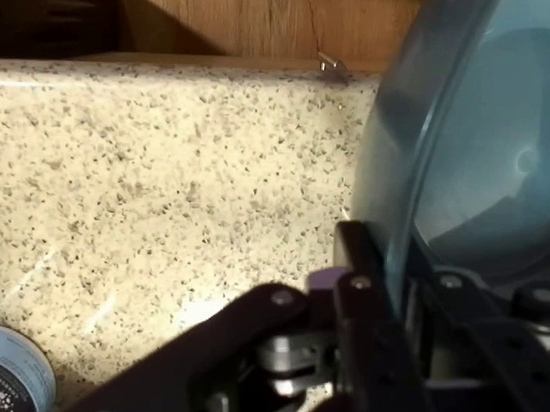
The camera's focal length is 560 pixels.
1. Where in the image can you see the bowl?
(518, 153)
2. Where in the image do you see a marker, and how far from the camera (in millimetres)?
No marker in view, so I can't say.
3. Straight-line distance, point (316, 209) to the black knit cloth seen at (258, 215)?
I can't see the black knit cloth here.
